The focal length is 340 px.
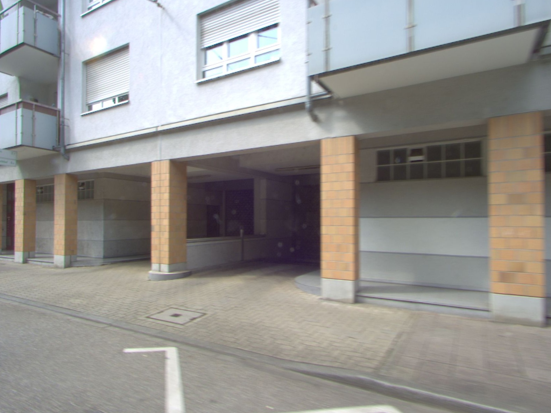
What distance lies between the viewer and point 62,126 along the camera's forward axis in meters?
10.3

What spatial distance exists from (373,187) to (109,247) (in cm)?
918

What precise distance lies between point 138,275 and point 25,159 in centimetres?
697

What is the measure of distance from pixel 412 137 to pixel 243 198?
12.7 metres

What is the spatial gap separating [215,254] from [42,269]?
524 centimetres

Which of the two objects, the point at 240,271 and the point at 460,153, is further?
the point at 240,271

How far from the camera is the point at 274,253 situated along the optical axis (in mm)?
12568

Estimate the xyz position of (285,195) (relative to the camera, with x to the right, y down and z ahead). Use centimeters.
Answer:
(39, -40, 1338)

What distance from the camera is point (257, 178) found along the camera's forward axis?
40.4ft

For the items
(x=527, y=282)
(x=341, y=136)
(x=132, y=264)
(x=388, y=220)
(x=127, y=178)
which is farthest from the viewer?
(x=127, y=178)

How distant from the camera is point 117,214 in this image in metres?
12.0

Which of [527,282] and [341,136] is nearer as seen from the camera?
[527,282]

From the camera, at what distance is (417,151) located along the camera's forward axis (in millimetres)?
6791

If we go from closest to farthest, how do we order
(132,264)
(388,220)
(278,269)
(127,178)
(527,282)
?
(527,282) < (388,220) < (278,269) < (132,264) < (127,178)

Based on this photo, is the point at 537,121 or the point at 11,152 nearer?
the point at 537,121

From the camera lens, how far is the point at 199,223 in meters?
15.6

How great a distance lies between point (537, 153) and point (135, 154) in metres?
8.28

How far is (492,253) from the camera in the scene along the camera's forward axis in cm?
604

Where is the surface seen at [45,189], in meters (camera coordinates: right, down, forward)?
(-9.33, -0.67, 13.75)

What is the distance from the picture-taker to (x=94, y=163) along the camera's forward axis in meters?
9.72

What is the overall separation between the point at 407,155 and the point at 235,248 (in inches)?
226

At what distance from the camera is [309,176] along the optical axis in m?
13.5

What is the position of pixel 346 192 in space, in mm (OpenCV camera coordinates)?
(1228, -227, 6024)
